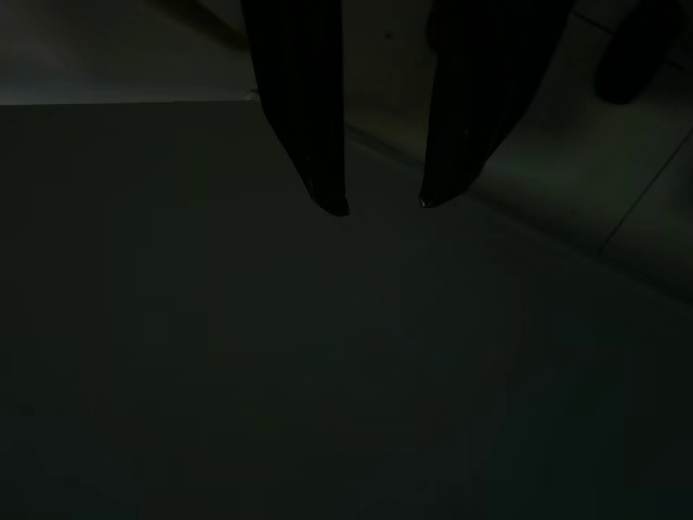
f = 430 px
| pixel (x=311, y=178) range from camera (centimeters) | 9.0 |
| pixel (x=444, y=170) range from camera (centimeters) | 9.2 |
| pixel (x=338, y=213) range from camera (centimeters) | 9.7 |
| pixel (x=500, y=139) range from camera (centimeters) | 8.0 |
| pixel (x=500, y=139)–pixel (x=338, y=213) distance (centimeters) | 3.7 |
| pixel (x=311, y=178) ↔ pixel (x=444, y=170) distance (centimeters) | 2.9 |
